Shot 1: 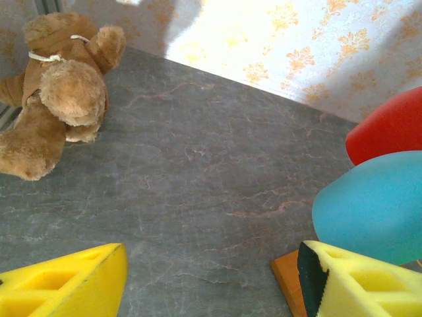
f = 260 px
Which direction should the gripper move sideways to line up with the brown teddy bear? Left
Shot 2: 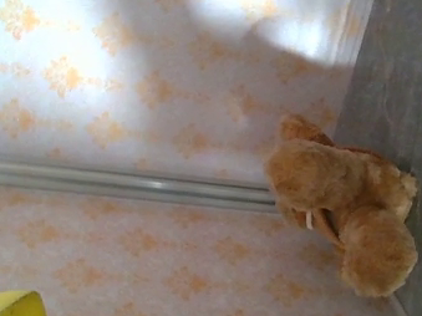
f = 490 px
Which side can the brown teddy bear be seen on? Right
